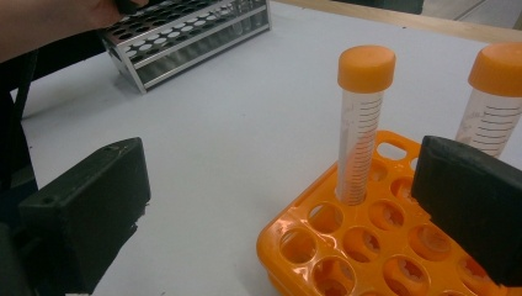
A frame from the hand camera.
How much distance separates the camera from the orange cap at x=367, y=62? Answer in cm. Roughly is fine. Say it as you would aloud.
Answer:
Ten centimetres
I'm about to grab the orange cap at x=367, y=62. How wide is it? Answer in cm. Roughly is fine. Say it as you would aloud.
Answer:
Two centimetres
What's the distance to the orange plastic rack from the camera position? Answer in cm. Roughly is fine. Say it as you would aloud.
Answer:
Thirteen centimetres
